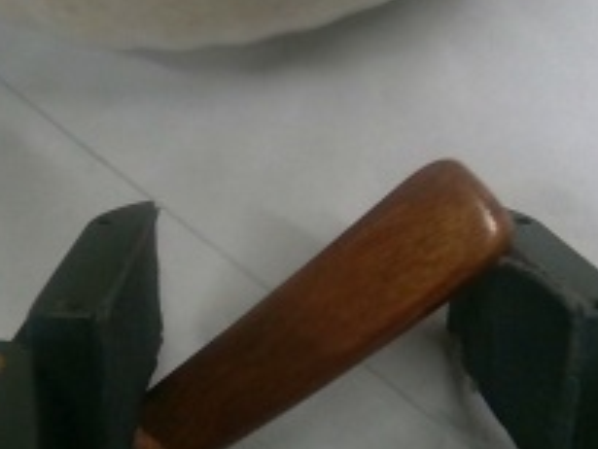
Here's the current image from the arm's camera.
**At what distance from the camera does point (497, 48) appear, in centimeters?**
Maybe 12.8 cm.

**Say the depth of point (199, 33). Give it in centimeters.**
It's roughly 10.9 cm from the lens.

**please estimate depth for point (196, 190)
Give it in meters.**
Roughly 0.125 m.

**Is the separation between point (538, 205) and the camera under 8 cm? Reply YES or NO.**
NO

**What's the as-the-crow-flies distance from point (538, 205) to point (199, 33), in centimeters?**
approx 6.7 cm

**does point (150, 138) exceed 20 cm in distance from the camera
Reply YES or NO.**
NO

